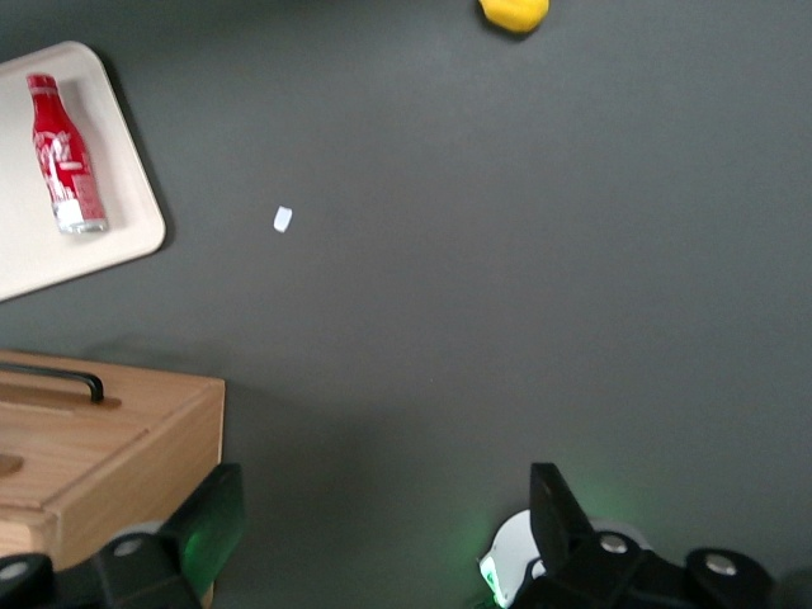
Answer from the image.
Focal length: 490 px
### Give me the longest visible dimension of the coke bottle. Roughly is fine.
19 centimeters.

### From the camera, how far is the tray? Roughly is fine.
65 centimeters.

### What's the distance from my viewpoint to the coke bottle? Roughly is fine.
59 centimeters.

